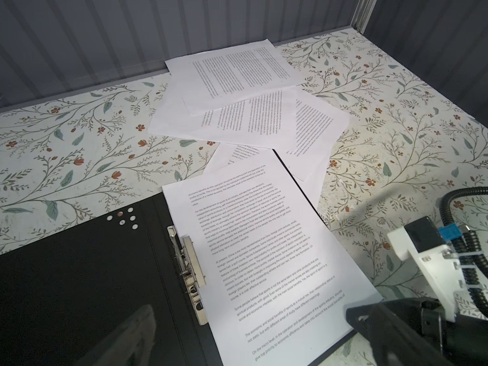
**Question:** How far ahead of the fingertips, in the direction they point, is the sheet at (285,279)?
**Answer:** about 164 millimetres

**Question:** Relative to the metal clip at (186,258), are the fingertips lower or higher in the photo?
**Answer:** lower

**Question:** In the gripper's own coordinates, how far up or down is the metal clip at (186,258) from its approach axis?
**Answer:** down by 126 millimetres

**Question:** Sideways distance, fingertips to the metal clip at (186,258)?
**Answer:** left by 101 millimetres

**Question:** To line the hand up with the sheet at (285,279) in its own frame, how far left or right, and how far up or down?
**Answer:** right by 38 millimetres and down by 154 millimetres

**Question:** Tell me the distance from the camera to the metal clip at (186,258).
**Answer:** about 306 millimetres

